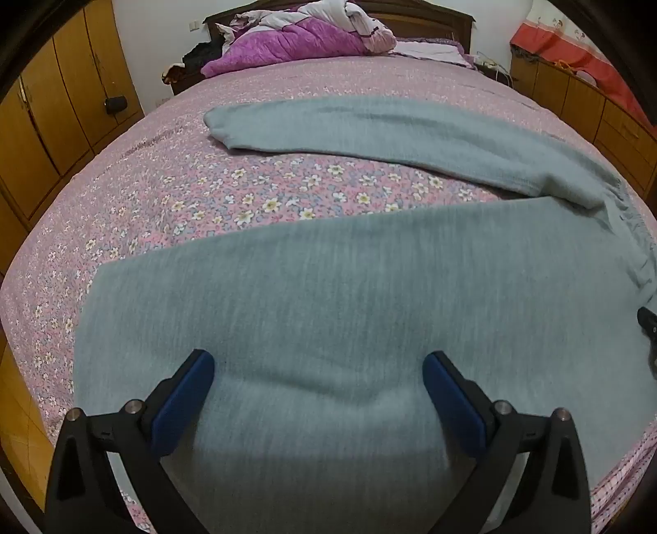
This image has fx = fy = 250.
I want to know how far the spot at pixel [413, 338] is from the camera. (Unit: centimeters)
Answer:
Approximately 9.4 centimeters.
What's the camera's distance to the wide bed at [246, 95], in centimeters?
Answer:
Somewhere near 35.9 centimeters.
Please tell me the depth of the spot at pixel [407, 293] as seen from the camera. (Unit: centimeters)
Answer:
About 10.1 centimeters.
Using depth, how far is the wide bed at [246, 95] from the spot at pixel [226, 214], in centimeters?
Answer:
Approximately 38.4 centimeters.
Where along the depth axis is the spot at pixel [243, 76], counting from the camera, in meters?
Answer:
Maybe 0.586 meters.
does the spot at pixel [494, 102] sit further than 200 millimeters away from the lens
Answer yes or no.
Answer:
Yes
